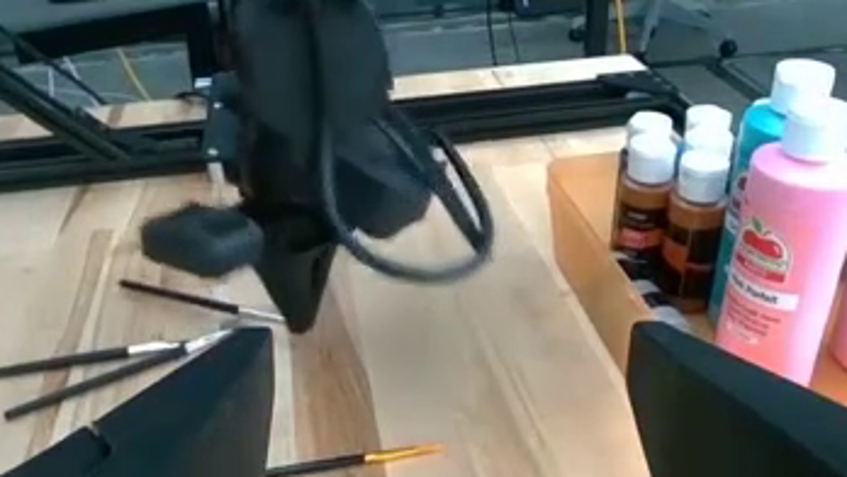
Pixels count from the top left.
Left of the end effector or right of it, where's the blue bottle?

right

Given the gripper's current pointing direction, how far ahead of the fingertips is the blue bottle? Measure in cm. Just the number.

29.1

